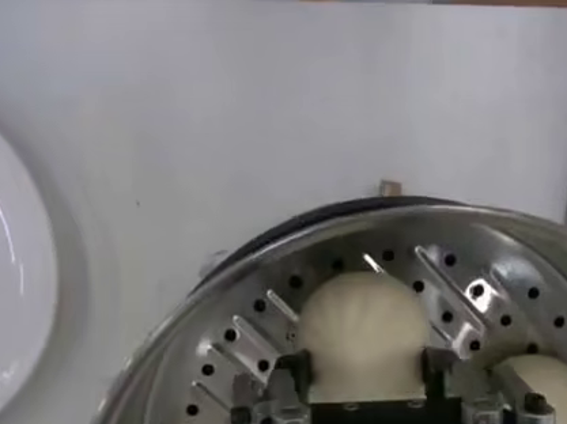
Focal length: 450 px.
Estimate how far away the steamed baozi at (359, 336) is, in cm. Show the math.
Physical size ≈ 6.7 cm
Edge pixels: (299, 340), (429, 333)
Size in pixels = √((429 - 299)² + (340 - 333)²) = 130 px
Depth = focal length × physical size / size in pixels = 450 × 6.7 / 130 = 23.2 cm
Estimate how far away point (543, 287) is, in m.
0.254
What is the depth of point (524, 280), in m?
0.253
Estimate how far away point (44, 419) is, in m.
0.393
